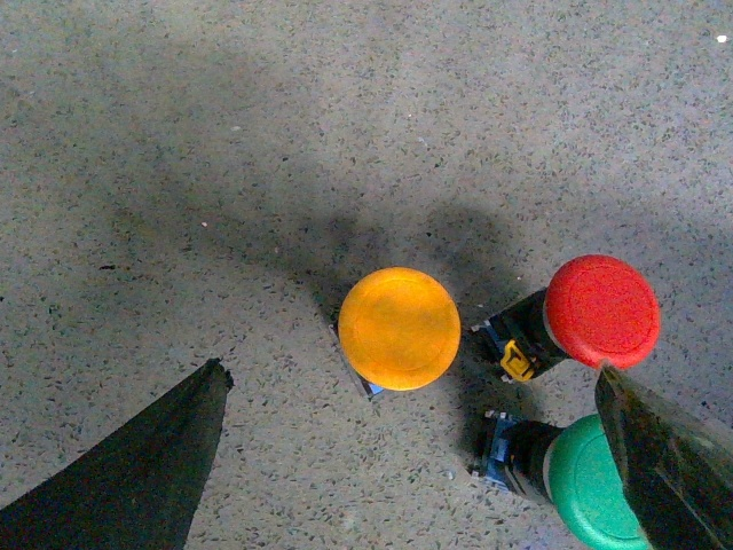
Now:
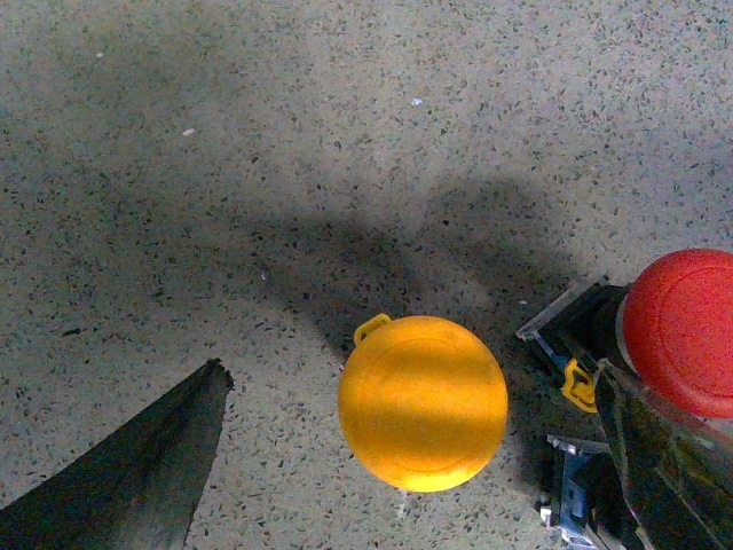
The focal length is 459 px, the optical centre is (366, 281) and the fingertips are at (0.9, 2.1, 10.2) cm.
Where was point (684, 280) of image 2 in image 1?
[587, 272]
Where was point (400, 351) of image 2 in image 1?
[389, 286]
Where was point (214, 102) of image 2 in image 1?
[260, 110]
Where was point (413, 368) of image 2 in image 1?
[396, 300]
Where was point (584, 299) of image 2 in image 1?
[527, 299]
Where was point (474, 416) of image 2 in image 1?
[436, 338]
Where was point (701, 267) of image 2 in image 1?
[599, 265]
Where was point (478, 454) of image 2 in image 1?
[431, 367]
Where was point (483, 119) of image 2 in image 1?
[469, 162]
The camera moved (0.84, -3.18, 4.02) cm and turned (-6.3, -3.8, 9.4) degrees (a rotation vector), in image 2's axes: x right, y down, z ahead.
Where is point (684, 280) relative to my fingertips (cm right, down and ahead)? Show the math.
In image 1: (587, 272)
Lens distortion: small
Without the rotation = (587, 272) rotated by (6.3, 3.8, -9.4) degrees = (620, 180)
Disparity in y = 180 - 280 = -100 px
Pixels from centre = 180 - 281 = -101 px
Depth = (focal length * move down - pixels from centre * move ahead) / disparity = (459 * (-3.18) - (-101) * 4.02) / (-100) = (-1459.62 - (-406.02)) / (-100) = -1053.6 / (-100) = 10.5 cm
Right of the camera = (x - centre x) * depth / focal length = (684 - 366) * 10.5 / 459 = 7.3 cm
Down from the camera = (y - centre y) * depth / focal length = (280 - 281) * 10.5 / 459 = 0.0 cm
Offset = (right, down, depth) - fingertips = (7.3, 0.0, 10.5) - (0.9, 2.1, 10.2) = (6.4, -2.1, 0.3) cm
Is that point where the fingertips would close? no
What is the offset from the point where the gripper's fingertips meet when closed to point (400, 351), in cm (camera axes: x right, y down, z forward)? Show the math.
In image 1: (389, 286)
Lens distortion: small
Without the rotation = (389, 286) rotated by (6.3, 3.8, -9.4) degrees = (416, 229)
Disparity in y = 229 - 351 = -122 px
Pixels from centre = 229 - 281 = -52 px
Depth = (focal length * move down - pixels from centre * move ahead) / disparity = (459 * (-3.18) - (-52) * 4.02) / (-122) = (-1459.62 - (-209.04)) / (-122) = -1250.58 / (-122) = 10.3 cm
Right of the camera = (x - centre x) * depth / focal length = (400 - 366) * 10.3 / 459 = 0.8 cm
Down from the camera = (y - centre y) * depth / focal length = (351 - 281) * 10.3 / 459 = 1.6 cm
Offset = (right, down, depth) - fingertips = (0.8, 1.6, 10.3) - (0.9, 2.1, 10.2) = (-0.1, -0.5, 0.1) cm
Is that point where the fingertips would close? yes
